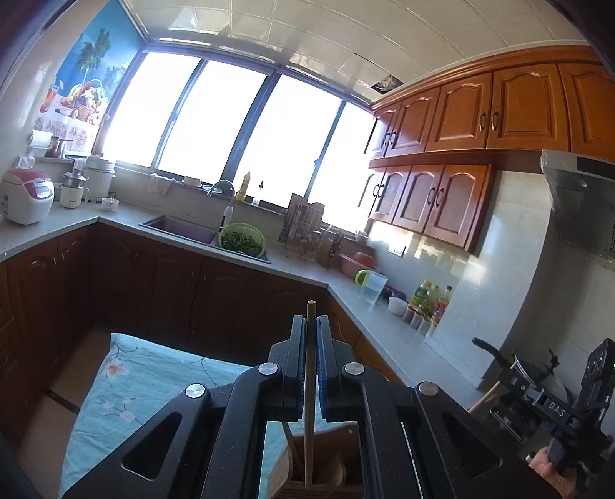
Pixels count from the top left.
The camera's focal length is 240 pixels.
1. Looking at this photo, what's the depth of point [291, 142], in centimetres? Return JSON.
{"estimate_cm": 179.7}
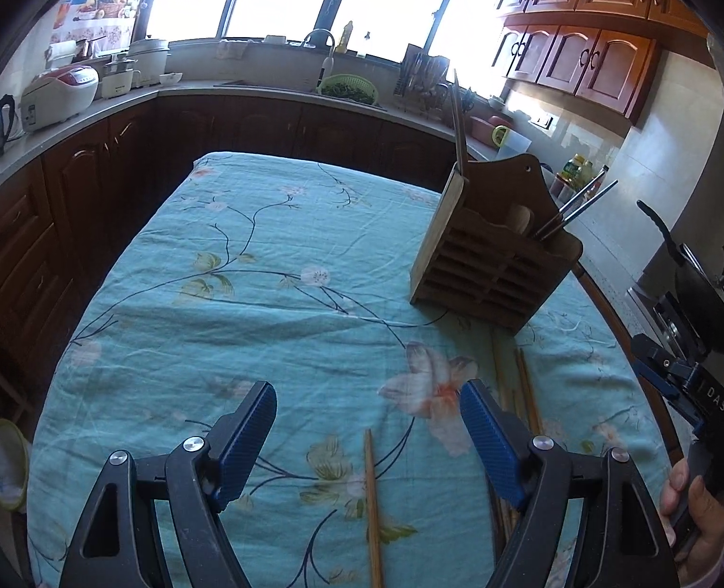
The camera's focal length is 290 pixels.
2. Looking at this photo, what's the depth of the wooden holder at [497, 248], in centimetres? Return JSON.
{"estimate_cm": 26.6}
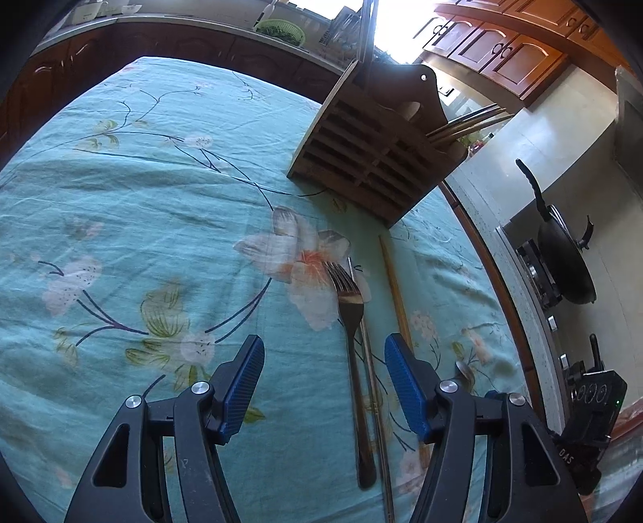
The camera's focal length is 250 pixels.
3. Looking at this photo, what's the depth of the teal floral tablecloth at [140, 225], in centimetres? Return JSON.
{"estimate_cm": 13.7}
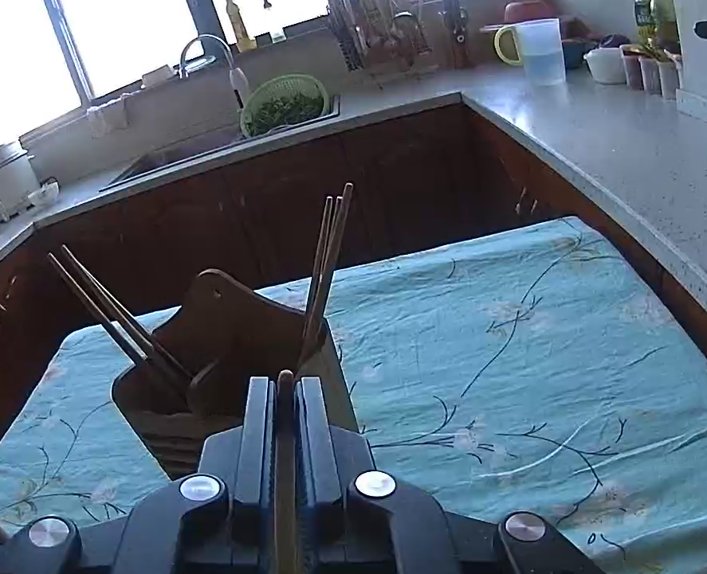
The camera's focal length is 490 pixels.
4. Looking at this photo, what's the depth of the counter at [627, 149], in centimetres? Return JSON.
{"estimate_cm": 60.8}
